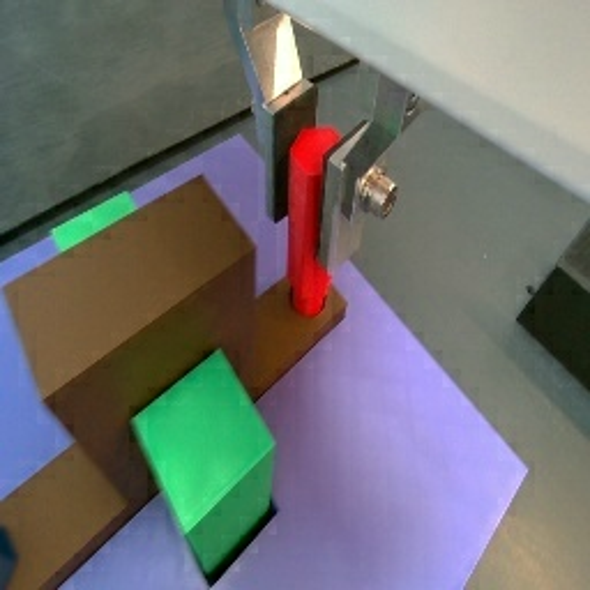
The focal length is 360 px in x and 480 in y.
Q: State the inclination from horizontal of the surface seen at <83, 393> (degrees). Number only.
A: 88
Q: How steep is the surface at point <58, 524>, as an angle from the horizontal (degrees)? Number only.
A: 3
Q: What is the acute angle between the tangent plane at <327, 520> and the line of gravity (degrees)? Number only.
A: 89
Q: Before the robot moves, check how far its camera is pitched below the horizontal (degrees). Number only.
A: 52
